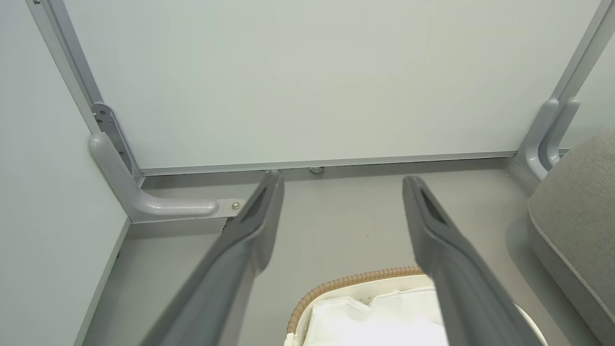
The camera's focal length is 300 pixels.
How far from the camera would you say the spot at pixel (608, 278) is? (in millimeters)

Its depth is about 387mm.

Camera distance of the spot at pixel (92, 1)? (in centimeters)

Its depth is about 44.5cm.

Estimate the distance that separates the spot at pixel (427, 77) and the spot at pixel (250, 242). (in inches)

My estimate is 23.5in.

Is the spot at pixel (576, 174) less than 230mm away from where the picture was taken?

nope

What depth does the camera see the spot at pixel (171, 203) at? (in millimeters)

Estimated at 566mm.

